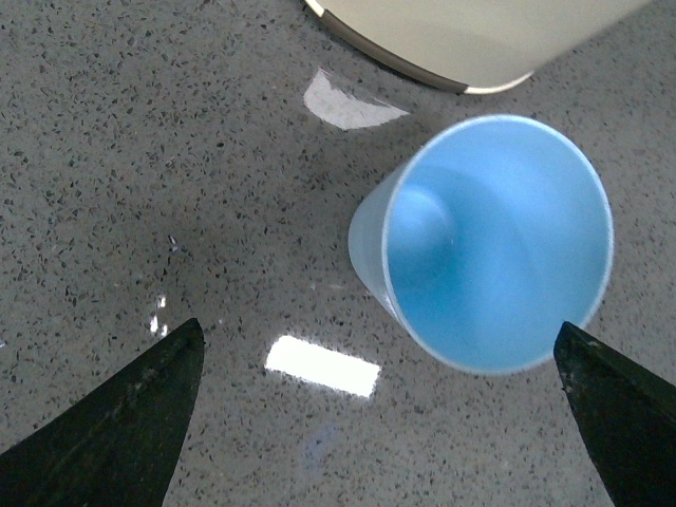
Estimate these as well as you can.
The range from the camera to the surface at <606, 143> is 9.1 in.
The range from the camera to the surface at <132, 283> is 6.9 in.
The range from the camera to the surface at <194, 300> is 7.2 in.
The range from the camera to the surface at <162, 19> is 6.9 in.
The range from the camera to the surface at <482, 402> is 8.5 in.
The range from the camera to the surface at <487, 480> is 8.6 in.
